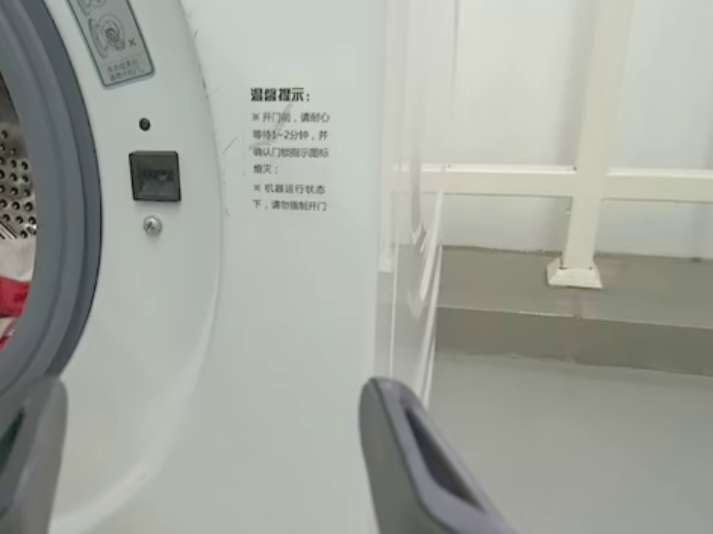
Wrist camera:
Please give distance of pixel (317, 174) from pixel (164, 235). Report lengths in m. No need to be exact.
Answer: Around 0.08 m, point to point.
please estimate depth for pixel (247, 201)
Report lengths in m. No need to be exact.
Answer: The depth is 0.28 m.
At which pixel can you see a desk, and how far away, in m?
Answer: I can't spot any desk.
depth from camera for the white washing machine @ (250, 6)
Report lengths in m. No need to be exact.
Answer: The white washing machine @ (250, 6) sits about 0.25 m away.
Give a pixel on the clothes, and its distance along the optical axis in m.
Answer: (0, 294), 0.42 m
